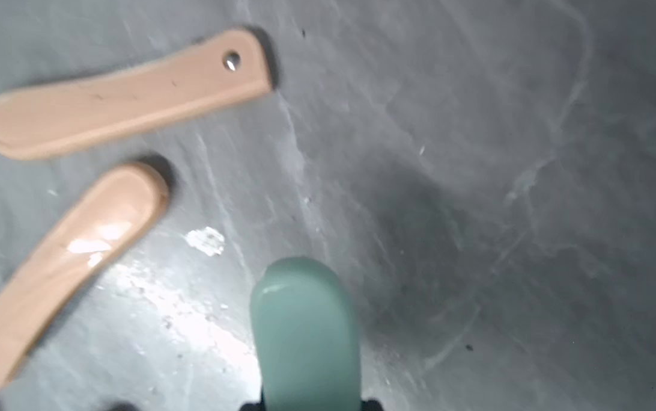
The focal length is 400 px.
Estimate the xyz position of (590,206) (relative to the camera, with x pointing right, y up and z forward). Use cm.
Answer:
(8.5, 0.0, 14.0)

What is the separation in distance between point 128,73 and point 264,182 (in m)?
0.056

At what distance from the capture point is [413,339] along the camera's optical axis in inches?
5.58

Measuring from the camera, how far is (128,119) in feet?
0.422

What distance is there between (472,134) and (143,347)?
0.133m

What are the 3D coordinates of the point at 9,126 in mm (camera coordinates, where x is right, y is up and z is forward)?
(-108, 25, 128)

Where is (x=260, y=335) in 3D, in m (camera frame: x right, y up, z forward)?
(-0.014, -0.024, 0.080)

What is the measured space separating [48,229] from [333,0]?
0.412 feet

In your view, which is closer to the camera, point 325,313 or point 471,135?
point 325,313

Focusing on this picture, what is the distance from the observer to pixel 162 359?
0.464 ft

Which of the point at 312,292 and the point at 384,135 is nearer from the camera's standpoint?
the point at 312,292

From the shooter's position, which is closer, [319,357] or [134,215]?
[319,357]

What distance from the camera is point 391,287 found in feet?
0.462

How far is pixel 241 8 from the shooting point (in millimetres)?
135

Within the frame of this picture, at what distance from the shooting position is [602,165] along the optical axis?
13.9 cm

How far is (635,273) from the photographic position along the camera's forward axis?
142 millimetres

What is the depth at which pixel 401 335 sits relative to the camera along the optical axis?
5.58 inches

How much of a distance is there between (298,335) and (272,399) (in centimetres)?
1.4

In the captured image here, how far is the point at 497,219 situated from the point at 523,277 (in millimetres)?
20

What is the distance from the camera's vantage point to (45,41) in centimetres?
13.5

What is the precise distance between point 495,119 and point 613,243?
0.054 meters
